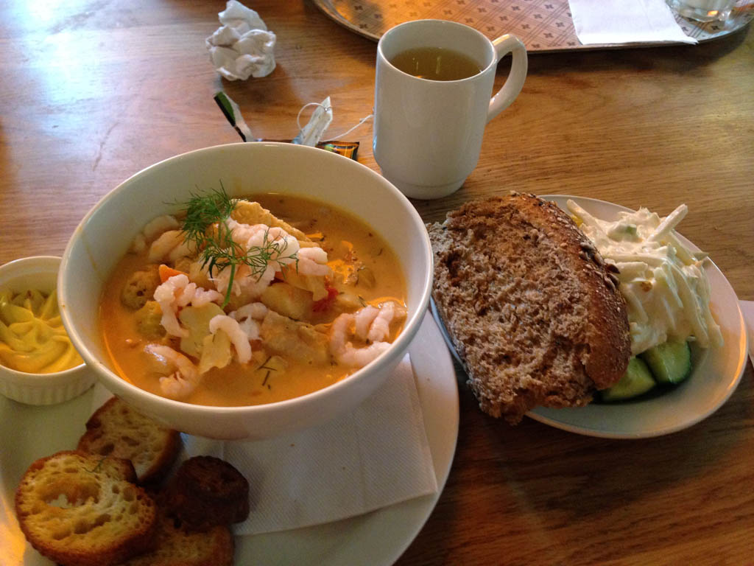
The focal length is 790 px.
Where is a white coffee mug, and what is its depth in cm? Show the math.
Position in the image: (439, 108)
Endpoints: (403, 191), (472, 29)
Apparent size = sqrt((472 - 403)**2 + (191 - 29)**2) = 176 px
True size ~ 10.3 cm
Depth = focal length * true size / apparent size = 790 * 10.3 / 176 = 46.2 cm
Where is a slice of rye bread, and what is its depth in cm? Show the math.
Position in the image: (527, 306)
Endpoints: (473, 201), (582, 405)
Apparent size = sqrt((582 - 473)**2 + (405 - 201)**2) = 231 px
True size ~ 11.4 cm
Depth = focal length * true size / apparent size = 790 * 11.4 / 231 = 39.0 cm
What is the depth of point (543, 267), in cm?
39.9
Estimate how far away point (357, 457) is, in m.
0.341
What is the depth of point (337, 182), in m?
0.394
